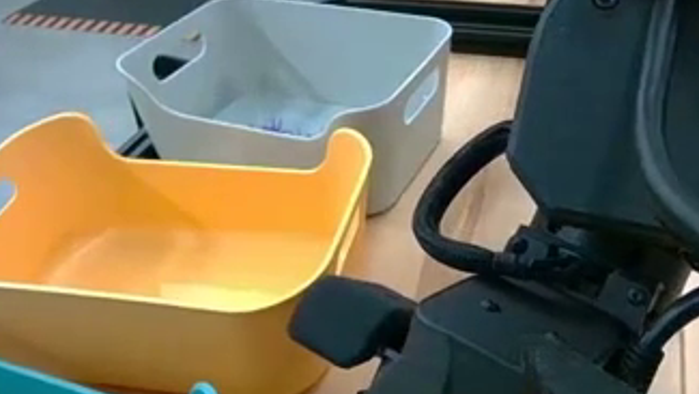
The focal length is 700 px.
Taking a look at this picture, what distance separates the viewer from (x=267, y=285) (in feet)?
1.299

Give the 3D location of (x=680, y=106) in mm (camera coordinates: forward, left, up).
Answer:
(139, -69, 19)

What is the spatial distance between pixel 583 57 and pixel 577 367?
0.083 metres

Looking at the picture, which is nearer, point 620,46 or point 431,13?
point 620,46

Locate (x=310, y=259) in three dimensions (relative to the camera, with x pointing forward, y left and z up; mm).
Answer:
(408, 21, -37)

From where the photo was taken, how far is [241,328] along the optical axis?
28.0 centimetres

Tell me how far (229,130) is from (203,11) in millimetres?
142

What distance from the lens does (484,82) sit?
579 millimetres

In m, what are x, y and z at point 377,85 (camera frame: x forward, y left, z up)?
(0.529, -0.022, 0.083)

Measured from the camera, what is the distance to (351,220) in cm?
32.4

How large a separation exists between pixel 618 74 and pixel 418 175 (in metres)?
0.333

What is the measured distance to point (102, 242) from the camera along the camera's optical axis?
1.438 feet

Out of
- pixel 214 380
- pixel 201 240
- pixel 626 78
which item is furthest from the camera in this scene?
pixel 201 240

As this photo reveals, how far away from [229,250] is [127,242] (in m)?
0.064

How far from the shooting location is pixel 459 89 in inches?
22.54

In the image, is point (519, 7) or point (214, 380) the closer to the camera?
point (214, 380)

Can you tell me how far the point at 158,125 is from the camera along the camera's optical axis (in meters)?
0.473

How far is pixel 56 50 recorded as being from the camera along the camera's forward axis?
288.9 centimetres

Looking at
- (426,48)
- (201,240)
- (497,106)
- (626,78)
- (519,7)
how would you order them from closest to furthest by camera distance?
1. (626,78)
2. (201,240)
3. (426,48)
4. (497,106)
5. (519,7)

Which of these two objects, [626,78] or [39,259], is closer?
[626,78]

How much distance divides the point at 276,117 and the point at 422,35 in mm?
135

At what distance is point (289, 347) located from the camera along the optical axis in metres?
0.298

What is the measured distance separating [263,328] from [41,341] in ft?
0.365
